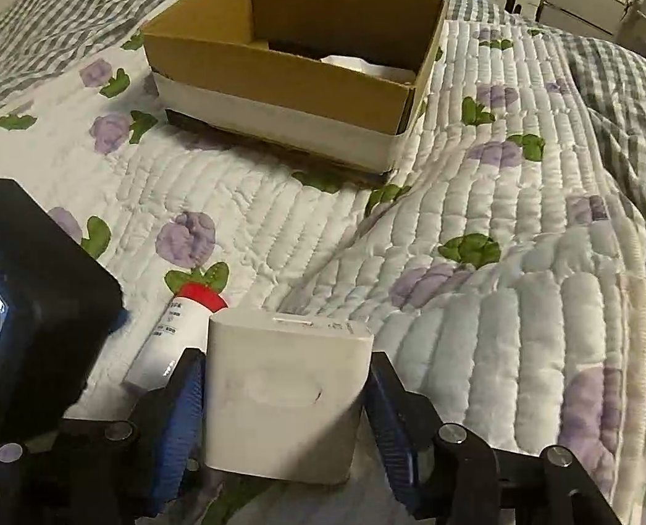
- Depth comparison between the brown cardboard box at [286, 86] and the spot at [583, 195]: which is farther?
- The brown cardboard box at [286, 86].
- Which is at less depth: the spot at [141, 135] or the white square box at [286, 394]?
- The white square box at [286, 394].
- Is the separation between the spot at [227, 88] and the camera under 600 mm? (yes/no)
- Yes.
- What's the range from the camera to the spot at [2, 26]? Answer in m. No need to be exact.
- 0.47 m.
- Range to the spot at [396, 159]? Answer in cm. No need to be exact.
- 28 cm.
